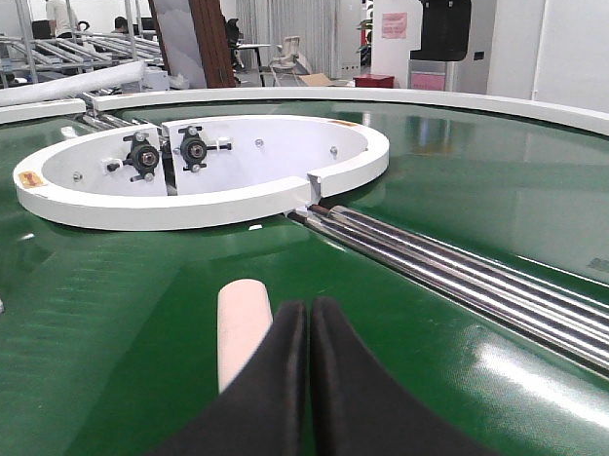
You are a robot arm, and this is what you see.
> Distance of the steel rollers at column 460, row 278 from the lens, in inches? Answer in JSON.
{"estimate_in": 19.6}
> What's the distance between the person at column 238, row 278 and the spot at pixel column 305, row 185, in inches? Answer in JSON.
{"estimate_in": null}
> Which has the larger depth value, the spot at pixel column 309, row 386 or the spot at pixel column 244, row 95? Answer in JSON.
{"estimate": "spot at pixel column 244, row 95"}
